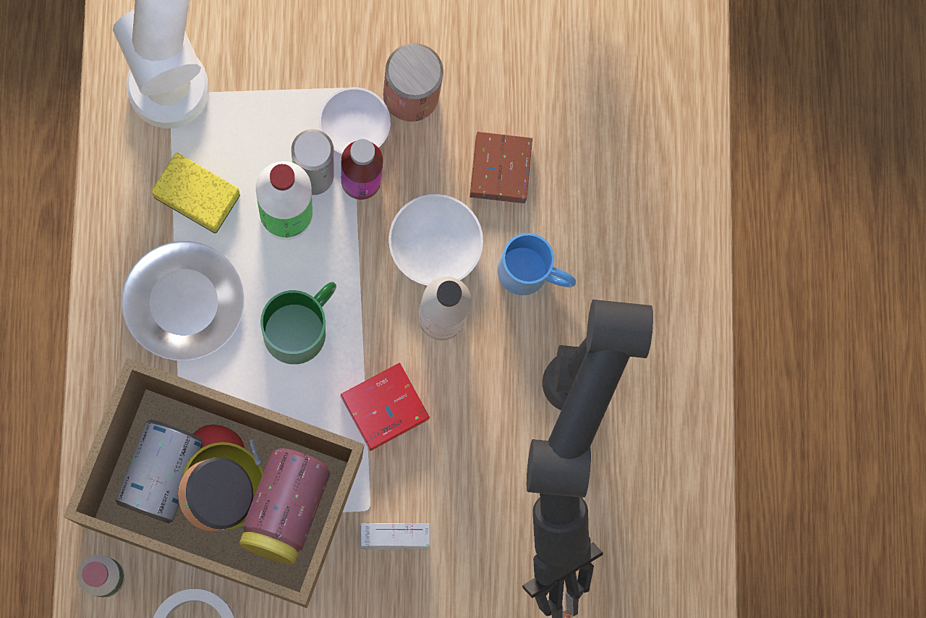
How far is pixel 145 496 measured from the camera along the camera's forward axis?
2219mm

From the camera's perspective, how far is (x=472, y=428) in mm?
2393

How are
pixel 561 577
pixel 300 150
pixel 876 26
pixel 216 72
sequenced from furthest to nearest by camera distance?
pixel 876 26
pixel 216 72
pixel 300 150
pixel 561 577

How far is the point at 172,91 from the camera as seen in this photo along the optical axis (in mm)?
2354

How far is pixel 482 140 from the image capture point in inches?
95.92

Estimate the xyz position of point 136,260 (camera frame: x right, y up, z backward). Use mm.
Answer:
(-422, 63, -2402)

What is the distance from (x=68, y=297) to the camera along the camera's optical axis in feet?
9.91

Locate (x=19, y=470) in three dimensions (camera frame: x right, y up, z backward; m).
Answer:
(-0.706, -0.257, -2.964)

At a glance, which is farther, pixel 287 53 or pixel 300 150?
pixel 287 53

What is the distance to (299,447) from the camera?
2.37 meters

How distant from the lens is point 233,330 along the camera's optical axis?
237.5 centimetres

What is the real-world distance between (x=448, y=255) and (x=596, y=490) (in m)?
0.36

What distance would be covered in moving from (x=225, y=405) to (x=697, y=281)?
652 millimetres

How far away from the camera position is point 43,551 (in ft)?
9.66

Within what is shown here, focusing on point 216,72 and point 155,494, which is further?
point 216,72

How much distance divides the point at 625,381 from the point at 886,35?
3.589 ft

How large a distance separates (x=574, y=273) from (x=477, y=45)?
33.5cm
